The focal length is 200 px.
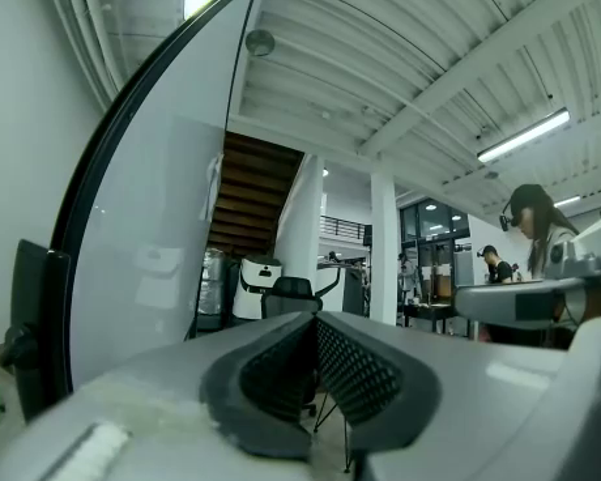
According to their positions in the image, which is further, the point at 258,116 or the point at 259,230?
the point at 259,230

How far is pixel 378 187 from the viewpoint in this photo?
2.388 meters

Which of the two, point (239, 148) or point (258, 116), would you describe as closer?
point (258, 116)

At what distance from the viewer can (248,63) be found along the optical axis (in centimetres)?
124.6

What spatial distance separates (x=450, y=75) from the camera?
41.18 inches

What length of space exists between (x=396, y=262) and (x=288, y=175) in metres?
1.805

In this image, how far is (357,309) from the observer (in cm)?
241.5

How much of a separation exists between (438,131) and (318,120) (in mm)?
1456

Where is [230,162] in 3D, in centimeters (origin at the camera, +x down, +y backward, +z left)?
(-101.0, -240.1, 93.7)

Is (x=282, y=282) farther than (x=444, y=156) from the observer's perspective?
No

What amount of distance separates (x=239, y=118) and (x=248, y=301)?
210.7cm

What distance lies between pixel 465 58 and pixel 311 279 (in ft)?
8.177

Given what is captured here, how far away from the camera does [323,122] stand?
1.973m

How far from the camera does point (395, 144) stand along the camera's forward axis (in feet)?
7.180

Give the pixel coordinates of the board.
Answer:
[146, 211]

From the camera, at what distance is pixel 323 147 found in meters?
2.084

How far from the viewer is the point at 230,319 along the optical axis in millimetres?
2416

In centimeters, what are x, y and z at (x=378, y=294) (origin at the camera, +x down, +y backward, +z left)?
(63.6, -217.1, -87.8)
